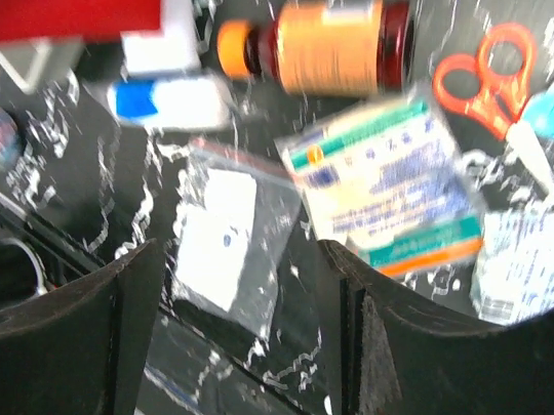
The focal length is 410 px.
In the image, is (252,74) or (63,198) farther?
(63,198)

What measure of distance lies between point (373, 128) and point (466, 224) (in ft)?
0.233

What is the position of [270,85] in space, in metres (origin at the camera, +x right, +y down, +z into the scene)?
(-0.004, -0.076, 0.249)

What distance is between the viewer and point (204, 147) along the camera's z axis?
0.916ft

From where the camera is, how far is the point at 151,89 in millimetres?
249

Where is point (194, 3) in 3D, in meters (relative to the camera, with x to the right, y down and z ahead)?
(-0.054, -0.132, 0.256)

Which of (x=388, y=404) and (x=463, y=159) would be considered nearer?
(x=388, y=404)

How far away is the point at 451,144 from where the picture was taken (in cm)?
20.8

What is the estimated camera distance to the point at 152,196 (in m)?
0.311

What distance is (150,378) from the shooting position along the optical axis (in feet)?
1.200

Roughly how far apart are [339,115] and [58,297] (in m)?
0.186

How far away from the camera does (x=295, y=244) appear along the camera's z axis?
268 mm

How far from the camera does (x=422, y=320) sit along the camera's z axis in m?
0.072

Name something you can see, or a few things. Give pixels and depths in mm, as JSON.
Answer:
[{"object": "blue cap", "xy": [136, 99], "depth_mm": 254}, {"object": "orange cap", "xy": [234, 49], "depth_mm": 214}, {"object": "printed packet", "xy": [388, 181], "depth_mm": 221}]

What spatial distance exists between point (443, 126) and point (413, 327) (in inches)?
6.57

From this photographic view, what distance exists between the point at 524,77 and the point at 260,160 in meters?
0.150

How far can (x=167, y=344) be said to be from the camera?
1.136ft

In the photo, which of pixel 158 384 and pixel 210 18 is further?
pixel 158 384
